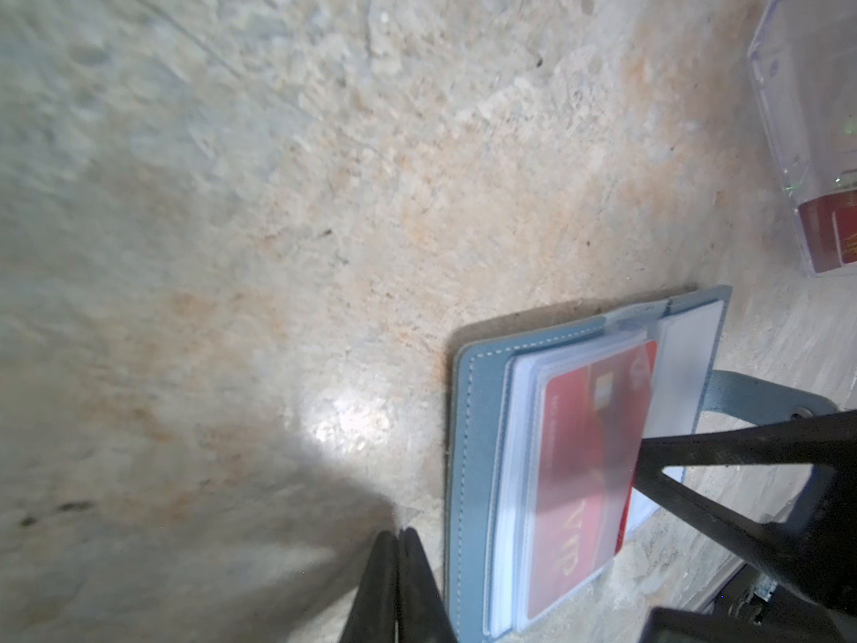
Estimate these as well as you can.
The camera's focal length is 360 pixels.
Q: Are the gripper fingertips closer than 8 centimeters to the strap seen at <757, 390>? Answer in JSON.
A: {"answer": false}
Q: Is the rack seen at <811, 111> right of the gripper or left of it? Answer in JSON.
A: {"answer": "right"}
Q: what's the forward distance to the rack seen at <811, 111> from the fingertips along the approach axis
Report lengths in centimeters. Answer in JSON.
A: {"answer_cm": 13.4}
